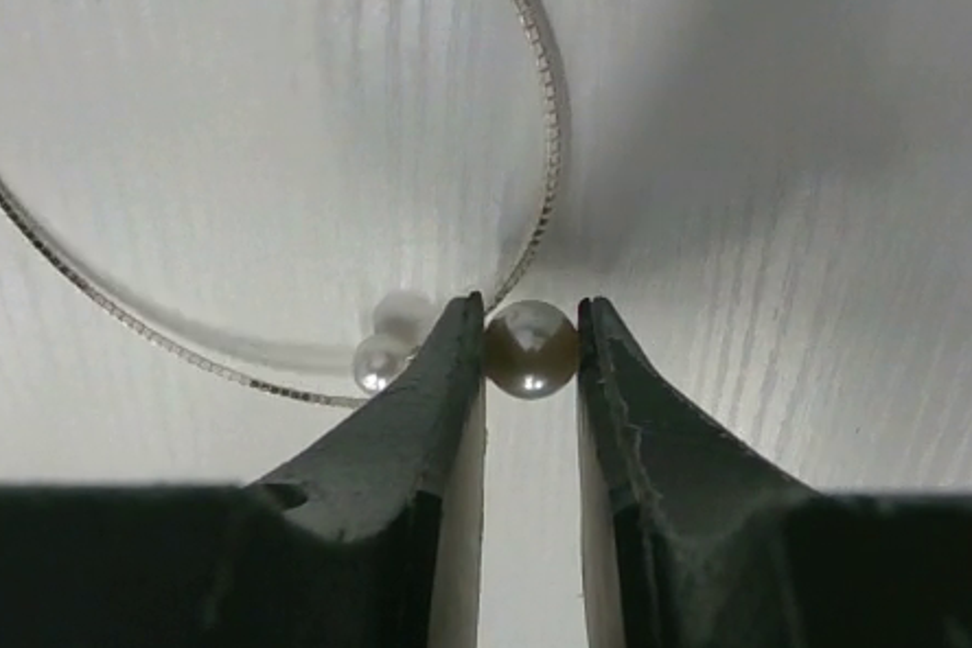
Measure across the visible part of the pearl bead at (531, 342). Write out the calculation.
Physical span ≈ 1.4 cm
Edges: (531, 301), (531, 399)
Apparent span = 399 - 301 = 98 px
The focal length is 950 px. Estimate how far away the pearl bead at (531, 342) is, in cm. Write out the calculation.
Depth = focal length × physical span / apparent span = 950 × 1.4 / 98 = 13.6 cm
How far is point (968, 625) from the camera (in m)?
0.031
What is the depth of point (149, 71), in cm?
15.0
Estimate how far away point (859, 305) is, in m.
0.149
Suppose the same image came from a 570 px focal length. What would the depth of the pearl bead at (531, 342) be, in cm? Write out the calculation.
Depth = focal length × physical span / apparent span = 570 × 1.4 / 98 = 8.1 cm
